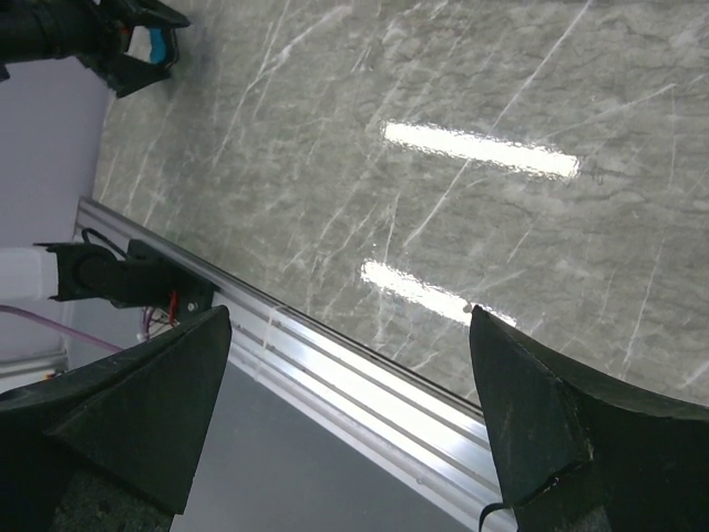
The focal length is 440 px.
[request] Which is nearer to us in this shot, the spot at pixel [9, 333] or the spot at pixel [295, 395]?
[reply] The spot at pixel [295, 395] is the nearer one.
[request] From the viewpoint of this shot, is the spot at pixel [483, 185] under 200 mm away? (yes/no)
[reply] No
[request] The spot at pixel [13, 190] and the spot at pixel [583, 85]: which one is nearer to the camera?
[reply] The spot at pixel [583, 85] is closer to the camera.
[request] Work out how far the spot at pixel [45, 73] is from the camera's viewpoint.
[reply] It's 654 mm away.
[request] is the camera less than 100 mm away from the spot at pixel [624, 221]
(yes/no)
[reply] No
